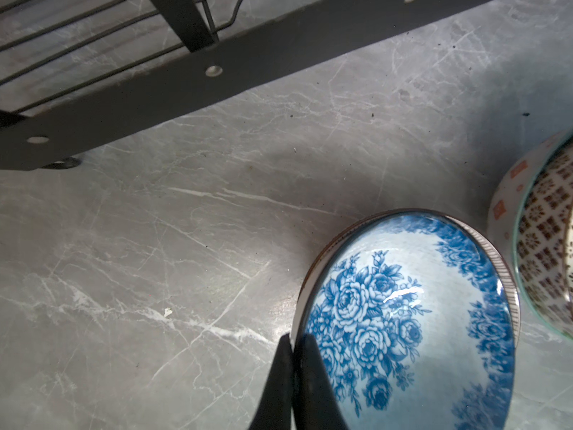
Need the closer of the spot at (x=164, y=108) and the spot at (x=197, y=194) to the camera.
The spot at (x=164, y=108).
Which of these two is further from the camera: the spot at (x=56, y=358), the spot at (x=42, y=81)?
The spot at (x=56, y=358).
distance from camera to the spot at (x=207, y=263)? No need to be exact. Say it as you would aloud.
Nineteen centimetres.
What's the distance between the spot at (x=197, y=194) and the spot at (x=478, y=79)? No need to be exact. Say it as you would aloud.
Twenty-one centimetres.
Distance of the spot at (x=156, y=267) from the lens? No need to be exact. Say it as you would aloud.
Nineteen centimetres.
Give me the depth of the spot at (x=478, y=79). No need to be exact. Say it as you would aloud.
Sixteen centimetres.
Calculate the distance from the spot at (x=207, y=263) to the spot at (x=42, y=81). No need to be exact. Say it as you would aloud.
Seventeen centimetres.
